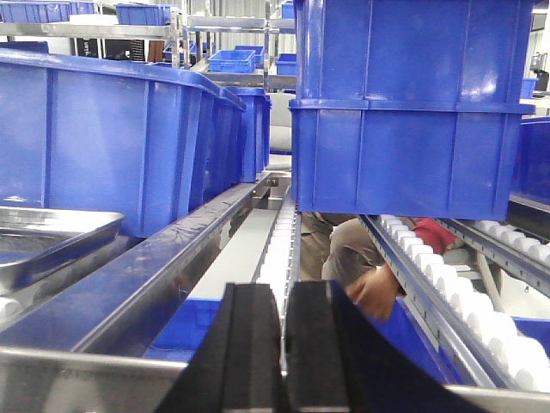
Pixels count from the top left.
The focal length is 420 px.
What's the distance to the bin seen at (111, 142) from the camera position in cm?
41.0 cm
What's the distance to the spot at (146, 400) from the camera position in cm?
15.6 cm
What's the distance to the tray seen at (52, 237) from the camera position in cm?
40.9 cm
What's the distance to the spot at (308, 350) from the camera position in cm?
8.3 cm
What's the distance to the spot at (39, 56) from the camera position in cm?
39.6 cm
